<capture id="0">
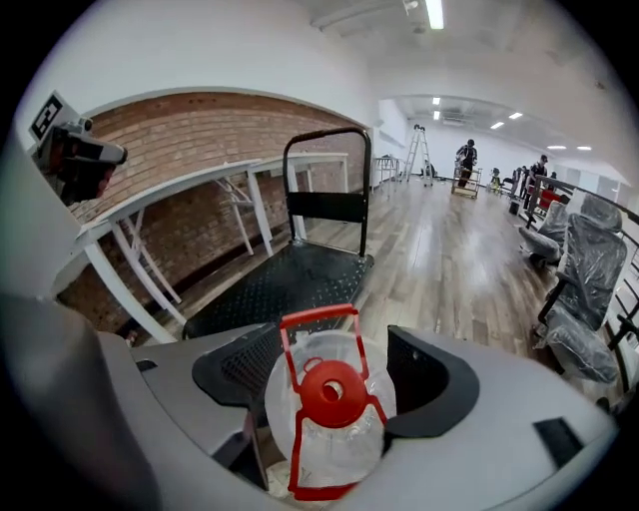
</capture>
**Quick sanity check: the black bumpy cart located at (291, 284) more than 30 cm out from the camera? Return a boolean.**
True

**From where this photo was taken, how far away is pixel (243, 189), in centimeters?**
Around 118.4 cm

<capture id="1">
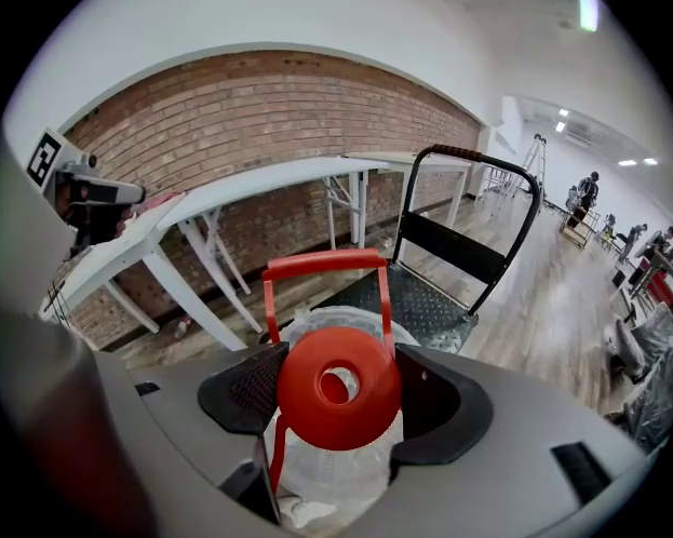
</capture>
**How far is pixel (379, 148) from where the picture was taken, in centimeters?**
Around 112.0 cm

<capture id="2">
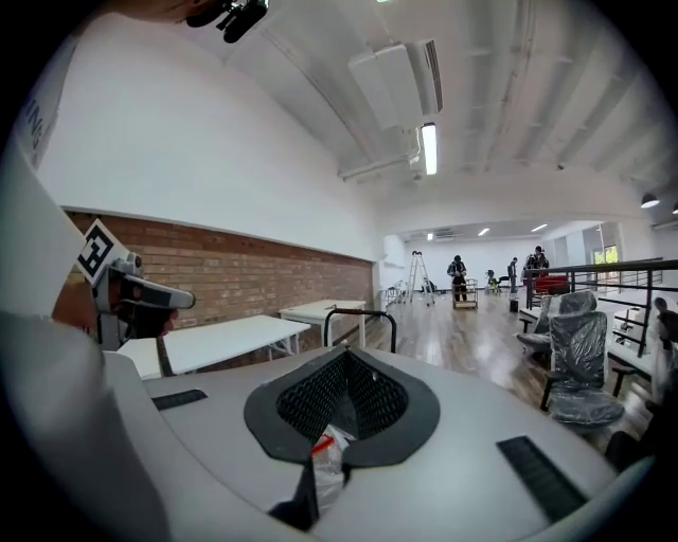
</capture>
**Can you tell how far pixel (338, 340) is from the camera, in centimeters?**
Around 240.5 cm

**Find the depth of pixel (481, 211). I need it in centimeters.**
Around 277.9 cm

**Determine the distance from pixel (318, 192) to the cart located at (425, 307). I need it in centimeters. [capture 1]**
Around 98.9 cm

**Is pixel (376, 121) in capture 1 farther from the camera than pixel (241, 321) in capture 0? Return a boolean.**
True

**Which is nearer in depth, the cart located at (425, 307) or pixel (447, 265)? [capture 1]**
The cart located at (425, 307)

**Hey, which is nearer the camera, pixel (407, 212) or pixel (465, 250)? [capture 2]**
Pixel (407, 212)

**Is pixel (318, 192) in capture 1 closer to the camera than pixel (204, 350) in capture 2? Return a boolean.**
False

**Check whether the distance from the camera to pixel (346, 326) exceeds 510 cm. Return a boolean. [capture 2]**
False

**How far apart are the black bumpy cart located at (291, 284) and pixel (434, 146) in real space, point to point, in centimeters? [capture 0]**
Around 656.5 cm

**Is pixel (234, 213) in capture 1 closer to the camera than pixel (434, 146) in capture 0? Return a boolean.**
True

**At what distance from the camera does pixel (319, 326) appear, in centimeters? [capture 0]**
Around 53.2 cm

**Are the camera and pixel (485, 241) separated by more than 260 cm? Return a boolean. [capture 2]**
True

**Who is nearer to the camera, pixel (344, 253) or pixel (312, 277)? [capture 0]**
Pixel (312, 277)

